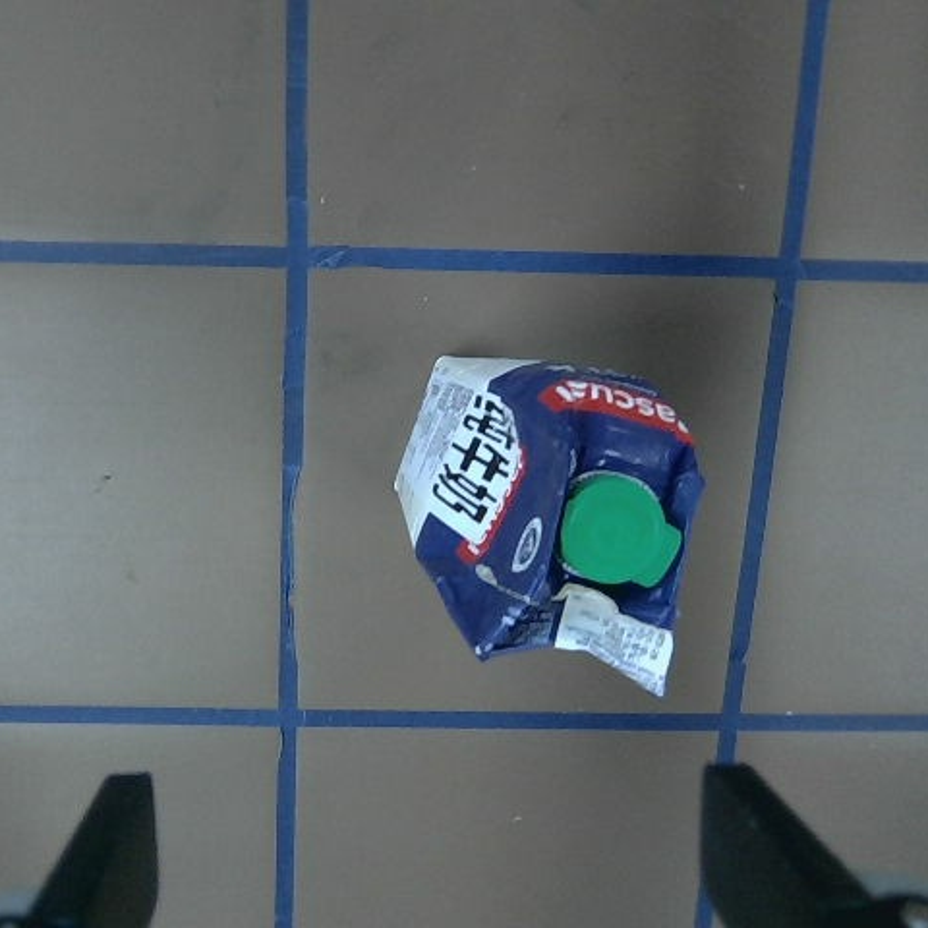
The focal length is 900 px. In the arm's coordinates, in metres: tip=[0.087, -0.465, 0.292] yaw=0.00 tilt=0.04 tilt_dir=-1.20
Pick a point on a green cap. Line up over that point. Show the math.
Green cap: at (619, 540)
Where the gripper would land: (371, 491)
Offset right in the image ≈ 0.066 m
Offset up in the image ≈ 0.019 m, after correcting for the viewing angle (in raw pixels, the point is below the landing spot)
Image right, in the arm's axes = (cos(yaw), sin(yaw)) = (cos(0.00), sin(0.00)) = (1.000, 0.000)
Image up, in the arm's axes = (-sin(yaw), cos(yaw)) = (0.000, 1.000)
Move = offset right × image right + offset up × image up = 0.066 × (1.000, 0.000) + 0.019 × (0.000, 1.000) = (0.066, 0.019) m
Goal = tip + move = (0.087, -0.465) + (0.066, 0.019) = (0.153, -0.446) m
Distance to move = √(0.066² + 0.019²) = 0.069 m
Lined up to begin with (within 0.02 m)? 0.069 ≥ 0.02, so no
